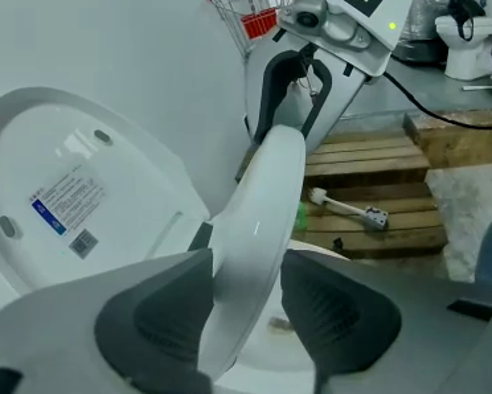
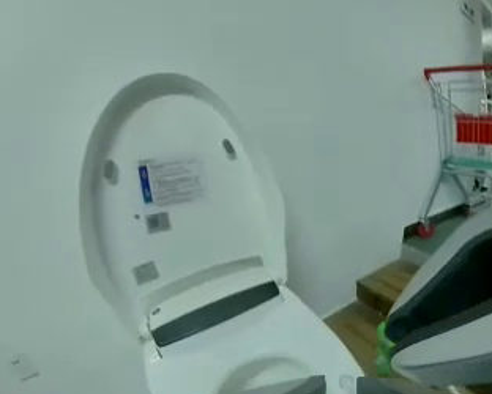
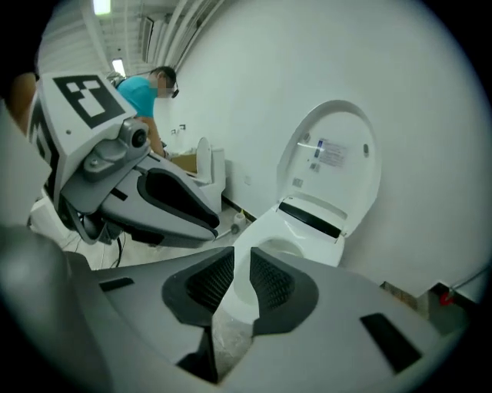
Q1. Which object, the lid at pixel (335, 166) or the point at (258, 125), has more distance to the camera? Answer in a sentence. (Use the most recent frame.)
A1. The farther one is the point at (258, 125).

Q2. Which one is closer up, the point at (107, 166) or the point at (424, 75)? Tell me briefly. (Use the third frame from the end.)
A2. the point at (107, 166)

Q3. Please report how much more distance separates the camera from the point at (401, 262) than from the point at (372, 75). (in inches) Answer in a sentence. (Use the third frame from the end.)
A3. I'd say 24.9 in.

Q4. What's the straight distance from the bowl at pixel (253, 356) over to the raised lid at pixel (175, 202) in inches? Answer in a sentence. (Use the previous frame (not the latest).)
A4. I get 15.2 in.

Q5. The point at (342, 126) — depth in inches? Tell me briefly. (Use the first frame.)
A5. Approximately 42.9 in.

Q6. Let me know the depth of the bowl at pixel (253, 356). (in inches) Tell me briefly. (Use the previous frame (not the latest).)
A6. Estimated at 17.7 in.

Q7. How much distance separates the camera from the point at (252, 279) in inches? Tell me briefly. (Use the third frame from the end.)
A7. Maybe 4.3 in.

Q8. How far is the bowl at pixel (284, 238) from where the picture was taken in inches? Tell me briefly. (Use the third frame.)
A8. Somewhere near 19.2 in.

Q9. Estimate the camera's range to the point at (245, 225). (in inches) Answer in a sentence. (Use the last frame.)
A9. The depth is 46.7 in.

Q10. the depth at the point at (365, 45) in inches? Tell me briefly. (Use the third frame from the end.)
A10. Close to 4.3 in.

